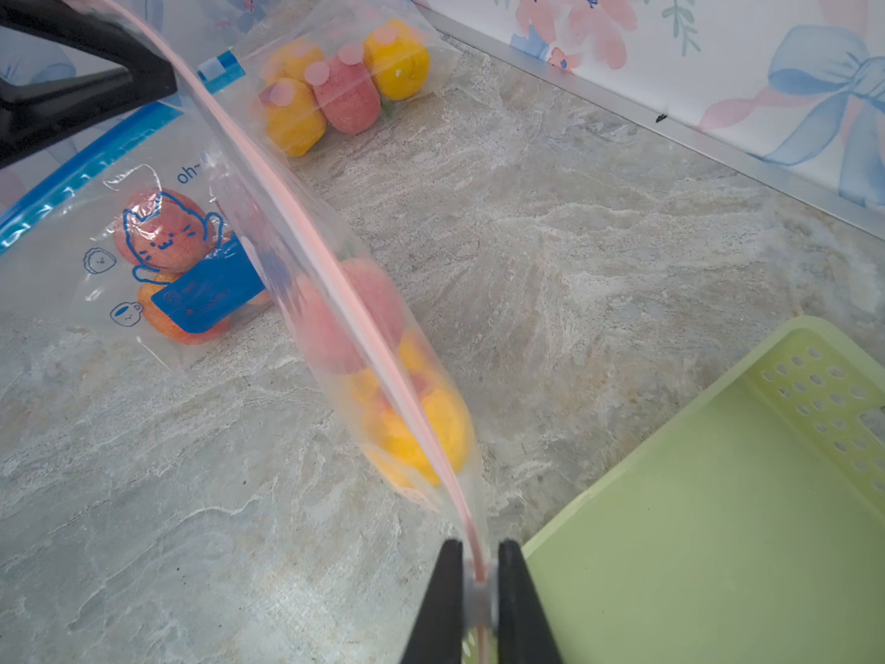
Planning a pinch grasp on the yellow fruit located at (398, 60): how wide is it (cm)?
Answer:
6.0
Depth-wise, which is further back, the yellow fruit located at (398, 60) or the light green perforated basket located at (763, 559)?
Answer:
yellow fruit
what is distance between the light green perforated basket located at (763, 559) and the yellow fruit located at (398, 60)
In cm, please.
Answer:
50.2
